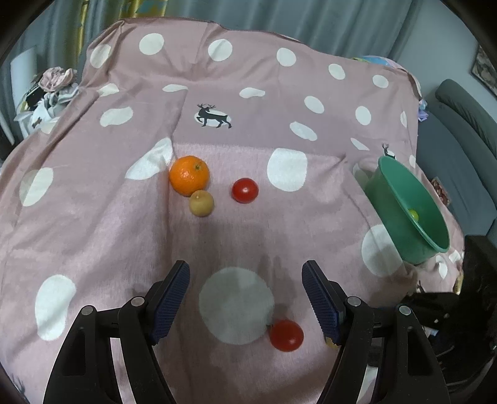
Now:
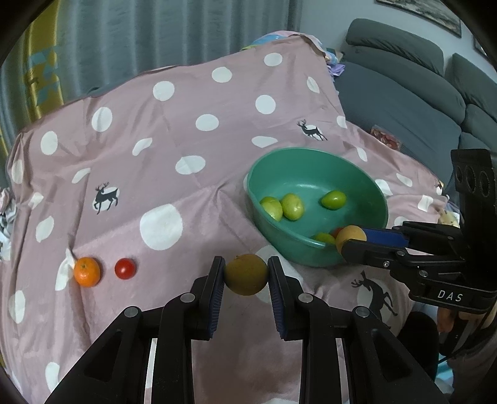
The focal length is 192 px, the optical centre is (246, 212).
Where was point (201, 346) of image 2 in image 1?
hidden
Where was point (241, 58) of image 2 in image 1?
[354, 66]
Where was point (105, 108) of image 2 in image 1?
[227, 42]
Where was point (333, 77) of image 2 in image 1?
[418, 120]
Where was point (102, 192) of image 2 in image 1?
[208, 111]
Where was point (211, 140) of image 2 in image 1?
[317, 121]
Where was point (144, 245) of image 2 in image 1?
[266, 177]
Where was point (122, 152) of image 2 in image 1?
[227, 89]
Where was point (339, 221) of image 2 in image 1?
hidden
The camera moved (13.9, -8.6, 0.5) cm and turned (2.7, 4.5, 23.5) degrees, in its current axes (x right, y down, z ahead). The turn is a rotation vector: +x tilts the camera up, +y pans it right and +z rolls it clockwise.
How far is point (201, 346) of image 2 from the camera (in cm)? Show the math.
In image 1: hidden, so can't triangulate
Depth by eye: about 16.9 cm
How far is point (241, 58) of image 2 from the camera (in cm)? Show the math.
In image 1: (354, 66)
Lens distortion: too large to triangulate
Depth by eye: about 51.5 cm
